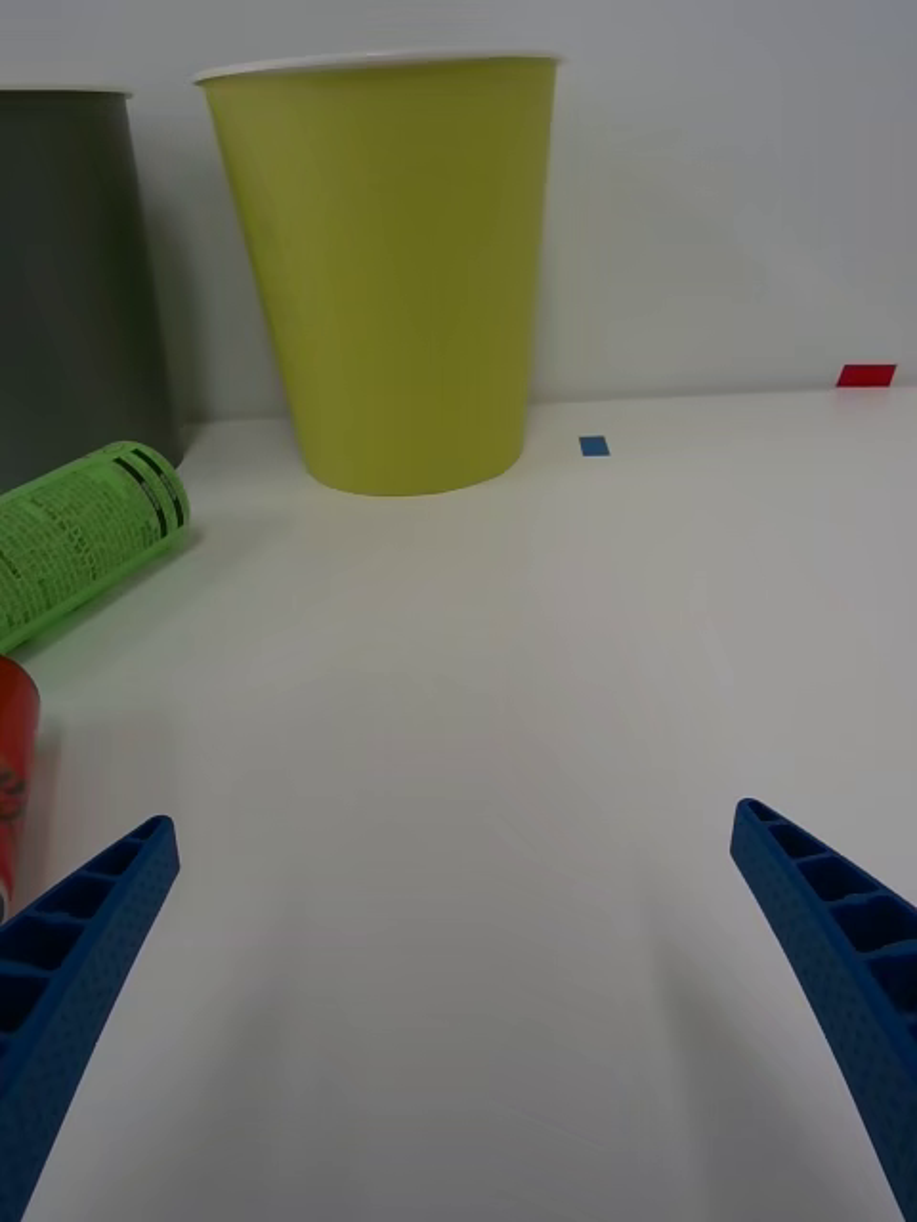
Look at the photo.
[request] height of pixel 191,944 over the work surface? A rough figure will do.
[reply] Its height is 0.00 m.
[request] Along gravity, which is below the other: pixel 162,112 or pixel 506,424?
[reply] It's pixel 506,424.
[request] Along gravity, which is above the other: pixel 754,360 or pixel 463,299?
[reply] It's pixel 463,299.
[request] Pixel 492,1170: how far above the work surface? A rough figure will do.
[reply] Its height is 0.00 m.
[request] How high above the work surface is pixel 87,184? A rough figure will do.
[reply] Its height is 0.18 m.
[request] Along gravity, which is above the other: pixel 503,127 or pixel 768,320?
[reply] Pixel 503,127 is higher.
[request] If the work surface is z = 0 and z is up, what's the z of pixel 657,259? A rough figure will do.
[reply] Its height is 0.11 m.
